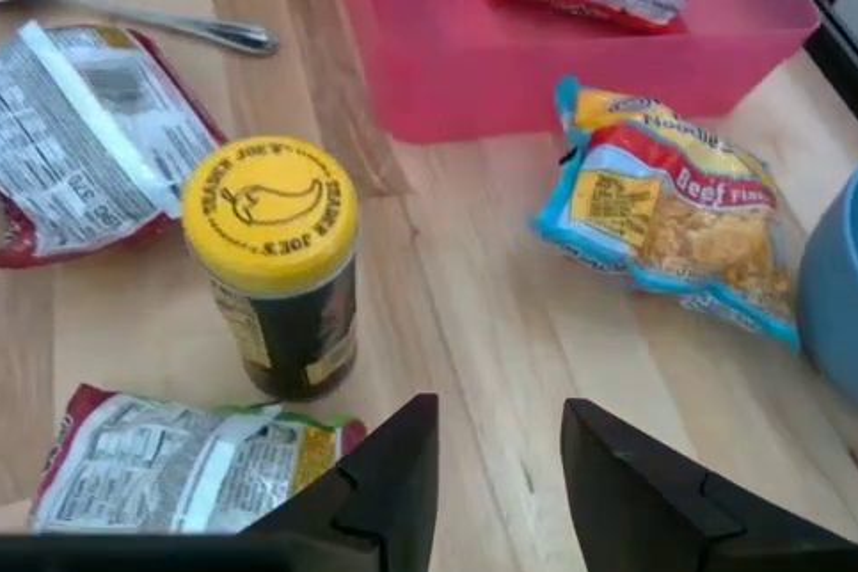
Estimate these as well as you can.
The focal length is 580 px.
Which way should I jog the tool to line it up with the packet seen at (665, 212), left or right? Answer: From what I can see, right.
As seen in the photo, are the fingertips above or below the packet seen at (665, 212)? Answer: The fingertips appear below the packet seen at (665, 212) in the photo.
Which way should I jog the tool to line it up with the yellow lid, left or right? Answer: From what I can see, left.
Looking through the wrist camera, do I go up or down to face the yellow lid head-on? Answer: Up in the wrist-cam view.
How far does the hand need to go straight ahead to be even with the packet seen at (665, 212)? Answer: 17.2 centimeters from the fingertips.
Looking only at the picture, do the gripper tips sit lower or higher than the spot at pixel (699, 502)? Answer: In the picture, the gripper tips appear higher than the spot at pixel (699, 502).
